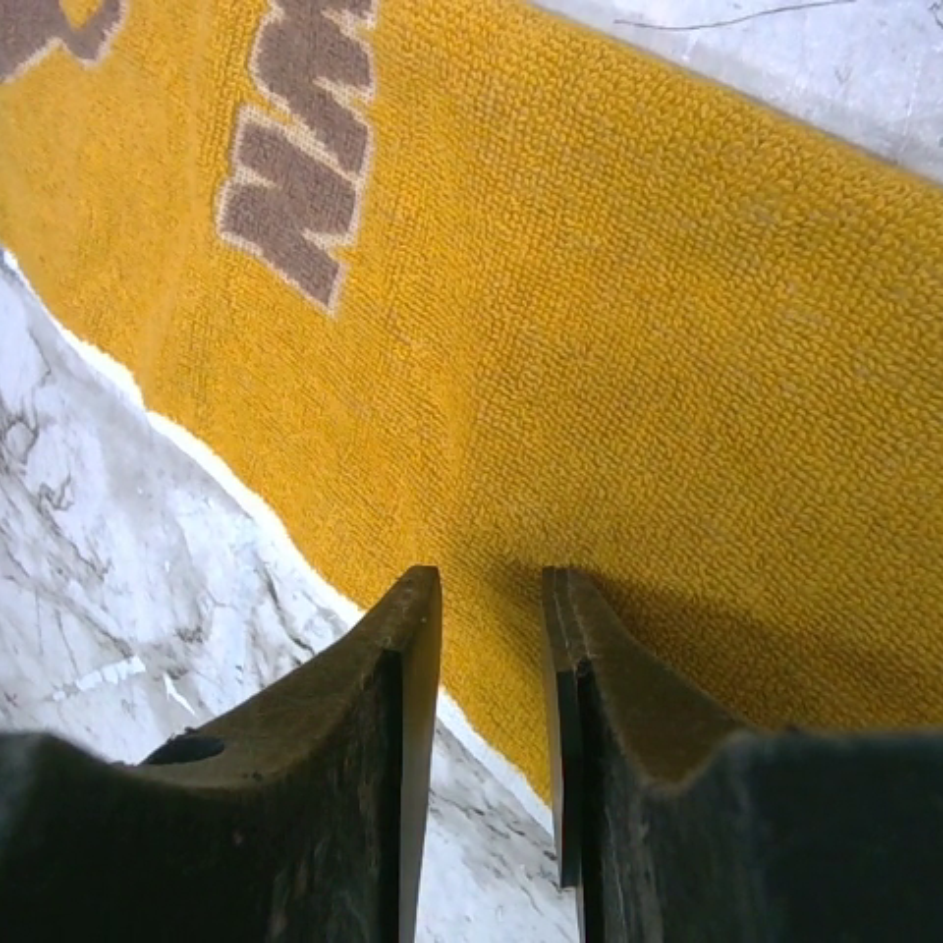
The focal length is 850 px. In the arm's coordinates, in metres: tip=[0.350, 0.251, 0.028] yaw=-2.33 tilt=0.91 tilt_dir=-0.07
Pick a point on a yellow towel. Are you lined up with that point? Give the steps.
Yellow towel: at (553, 319)
Where the gripper would land if lowered straight down: (524, 570)
Error right in the picture ~ 0.008 m
Error up in the picture ~ 0.046 m
Picture right, in the arm's axes = (cos(yaw), sin(yaw)) = (cos(-2.33), sin(-2.33)) = (-0.688, -0.725)
Picture up, in the arm's axes = (-sin(yaw), cos(yaw)) = (0.725, -0.688)
Move = error right * picture right + error up * picture up = 0.008 * (-0.688, -0.725) + 0.046 * (0.725, -0.688) = (0.028, -0.037) m
Goal = tip + move = (0.350, 0.251) + (0.028, -0.037) = (0.378, 0.214) m
Length of the move = sqrt(0.028**2 + (-0.037)**2) = 0.046 m
Lined up (within 0.02 m)? 0.046 >= 0.02, so no
